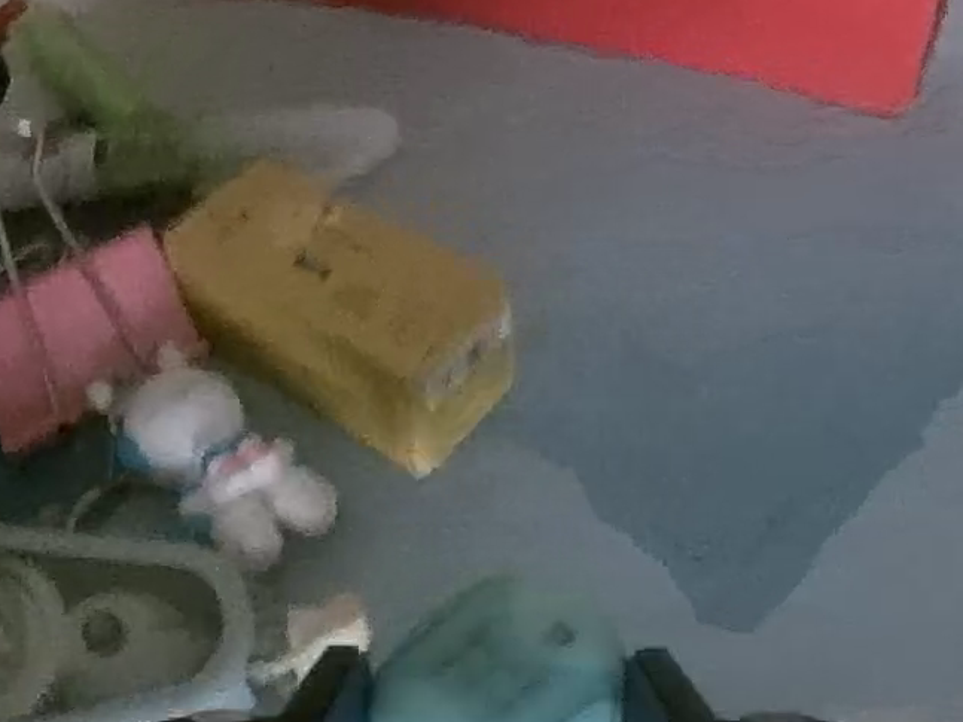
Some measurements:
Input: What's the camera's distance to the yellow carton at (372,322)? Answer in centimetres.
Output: 20.4
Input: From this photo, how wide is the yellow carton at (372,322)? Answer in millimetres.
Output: 39
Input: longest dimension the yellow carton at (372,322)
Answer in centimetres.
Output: 7.5
